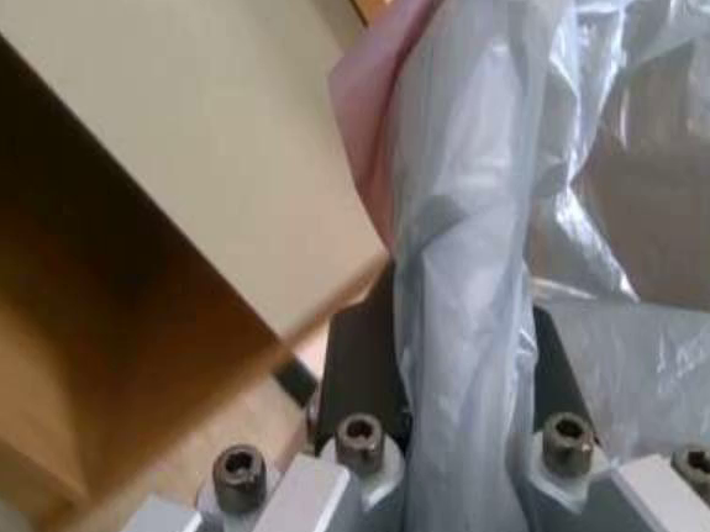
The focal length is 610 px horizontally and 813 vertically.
I want the one farther from the camera, the spot at (x=551, y=488) or the spot at (x=114, y=282).
The spot at (x=114, y=282).
The spot at (x=310, y=67) — depth?
12.3 in.
Depth ordering question: the spot at (x=201, y=447) in front of the spot at (x=210, y=300) relative to the camera? Return a boolean.
False
How much more distant than the spot at (x=245, y=266) is the spot at (x=248, y=416)?
17.3 in.
